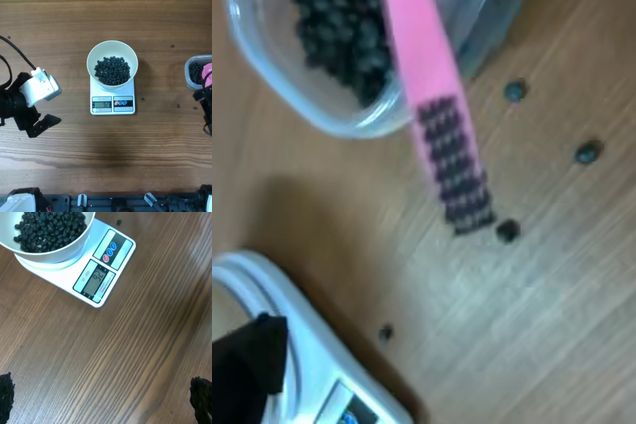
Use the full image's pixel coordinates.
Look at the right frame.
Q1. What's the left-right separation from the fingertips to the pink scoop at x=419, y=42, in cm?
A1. 1.6 cm left

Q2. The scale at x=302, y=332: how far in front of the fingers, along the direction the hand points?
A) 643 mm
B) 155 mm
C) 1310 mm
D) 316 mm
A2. B)

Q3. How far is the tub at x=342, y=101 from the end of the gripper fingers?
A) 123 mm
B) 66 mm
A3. A)

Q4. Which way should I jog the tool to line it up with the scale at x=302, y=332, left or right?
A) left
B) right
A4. A)

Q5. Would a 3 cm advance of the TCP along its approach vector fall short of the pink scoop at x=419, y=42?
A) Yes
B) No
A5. A)

